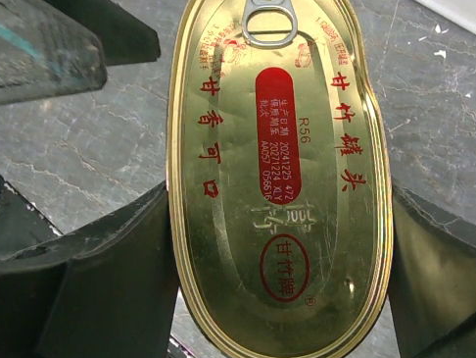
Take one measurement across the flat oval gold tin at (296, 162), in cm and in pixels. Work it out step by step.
True size ~ 7.0 cm
Edge pixels: (167, 173), (385, 155)
Apparent size = sqrt((385 - 167)**2 + (173 - 155)**2) = 219 px
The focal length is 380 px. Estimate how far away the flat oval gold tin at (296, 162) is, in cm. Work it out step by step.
Depth = focal length * true size / apparent size = 380 * 7.0 / 219 = 12.1 cm
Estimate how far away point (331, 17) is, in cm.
14.4
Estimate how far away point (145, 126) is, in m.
0.376
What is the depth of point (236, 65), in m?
0.137
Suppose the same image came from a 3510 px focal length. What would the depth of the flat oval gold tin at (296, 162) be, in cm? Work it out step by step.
Depth = focal length * true size / apparent size = 3510 * 7.0 / 219 = 112.2 cm
